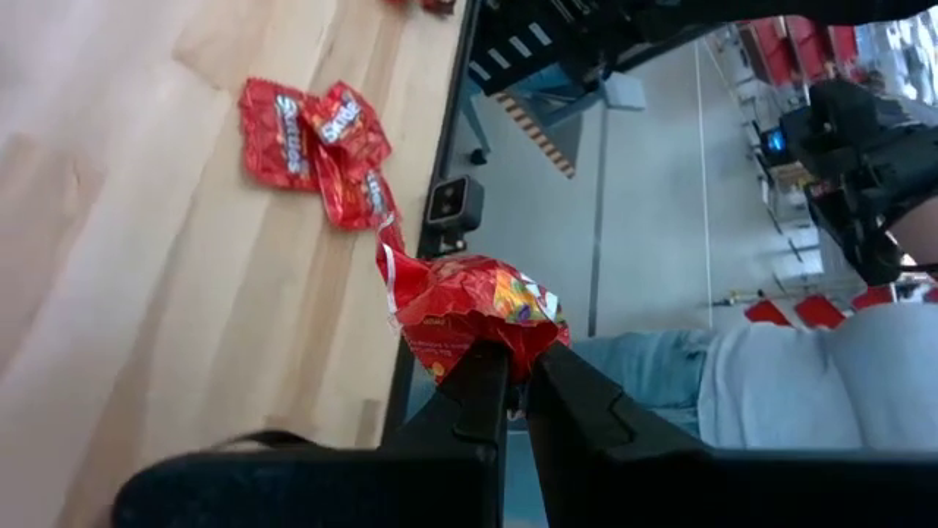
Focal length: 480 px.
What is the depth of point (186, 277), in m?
0.30
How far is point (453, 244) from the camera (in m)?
0.44
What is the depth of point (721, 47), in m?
4.98
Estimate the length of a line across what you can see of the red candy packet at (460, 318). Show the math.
Actual span ~ 3.1 cm
Edge pixels: (435, 379), (486, 257)
Span in the image = sqrt((486 - 435)**2 + (379 - 257)**2) = 132 px
